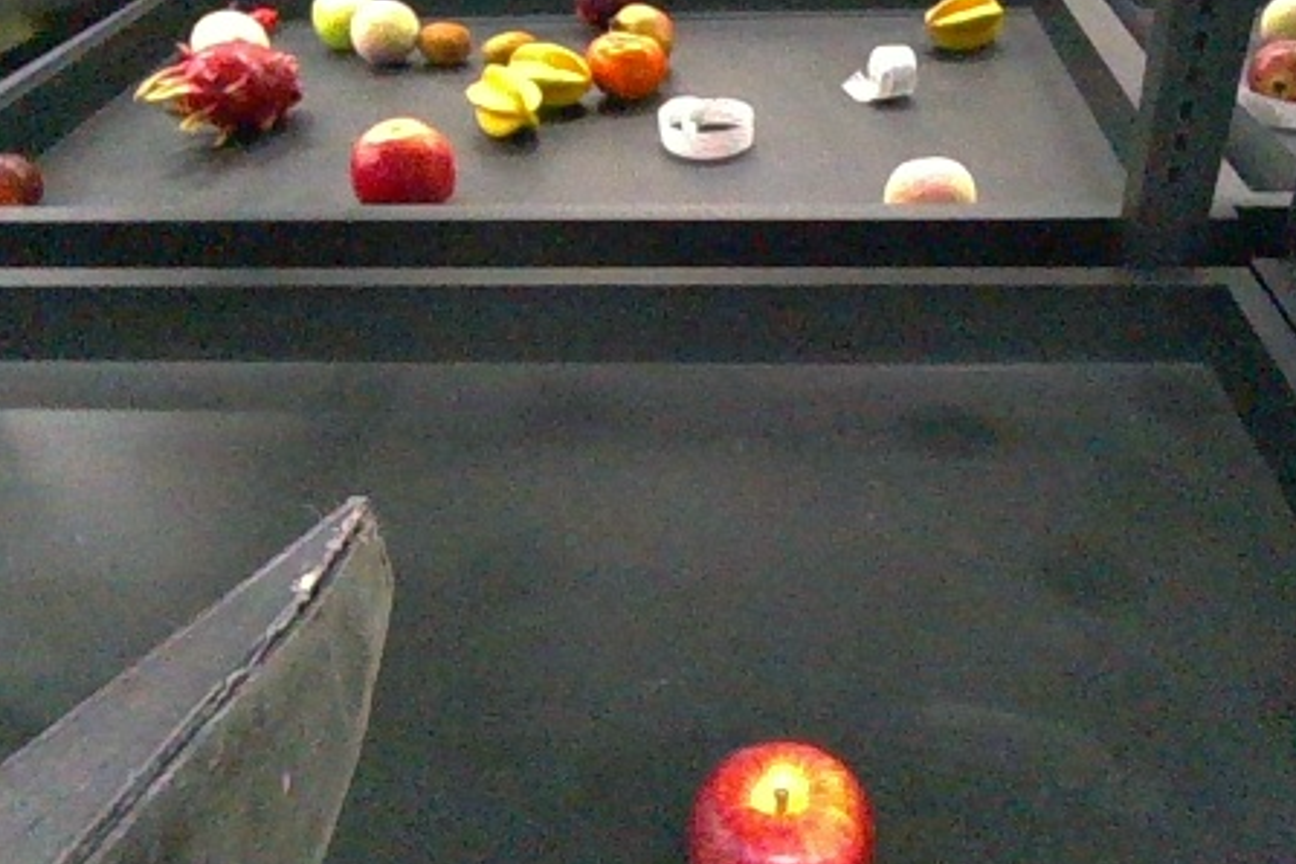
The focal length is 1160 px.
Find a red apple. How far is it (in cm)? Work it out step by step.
Position in the image: (781, 836)
Opposite edges: (691, 843), (871, 843)
Size in the image = 871 − 691 = 180 px
Physical size ≈ 7.3 cm
Distance from the camera = focal length × physical size ÷ size in the image = 1160 × 7.3 ÷ 180 = 47.0 cm
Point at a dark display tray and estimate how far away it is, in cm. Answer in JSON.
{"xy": [955, 529], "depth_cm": 70.0}
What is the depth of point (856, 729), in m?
0.578
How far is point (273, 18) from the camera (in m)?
1.494
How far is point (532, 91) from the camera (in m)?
1.231
